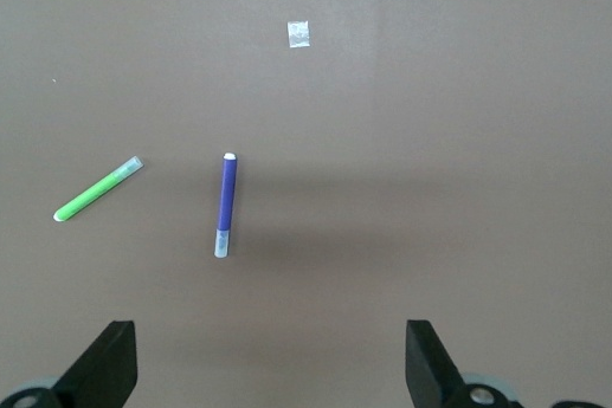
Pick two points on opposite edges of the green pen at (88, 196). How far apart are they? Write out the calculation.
Real size ≈ 13.5 cm
Edge pixels: (56, 219), (140, 160)
Size in pixels = √((140 - 56)² + (219 - 160)²) = 103 px
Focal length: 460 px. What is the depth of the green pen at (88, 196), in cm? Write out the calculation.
Distance = focal length × real size / size in pixels = 460 × 13.5 / 103 = 60.3 cm
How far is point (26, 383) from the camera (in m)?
0.624
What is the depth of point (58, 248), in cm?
59.3
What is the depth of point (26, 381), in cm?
62.3
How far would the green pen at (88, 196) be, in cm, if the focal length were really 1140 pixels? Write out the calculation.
Distance = focal length × real size / size in pixels = 1140 × 13.5 / 103 = 149.4 cm
